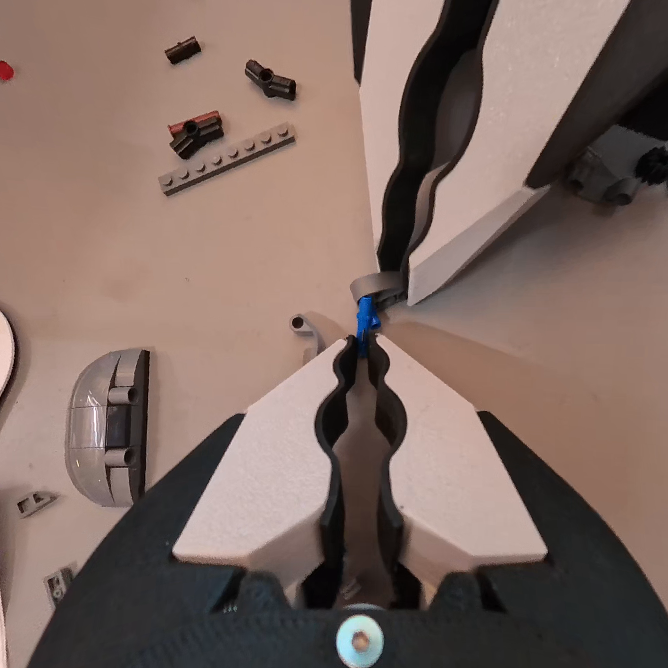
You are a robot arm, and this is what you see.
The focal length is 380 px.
please estimate depth for the spot at x=66, y=66
Answer:
8.5 inches
Estimate the distance from the camera to the grey dome-shaped assembly at pixel x=107, y=425.
Answer:
6.1 inches
State how much farther from the camera the long grey plate at pixel x=226, y=159 is than the small blue pin at pixel x=366, y=322.
Answer:
1.5 inches
I need the actual distance from the small blue pin at pixel x=366, y=322 to the grey dome-shaped assembly at pixel x=107, y=425, not the on-screen one.
Answer:
4.3 inches
Okay, the red stud at pixel x=3, y=71 versus the spot at x=465, y=403: which one's closer to the camera?
Answer:
the spot at x=465, y=403
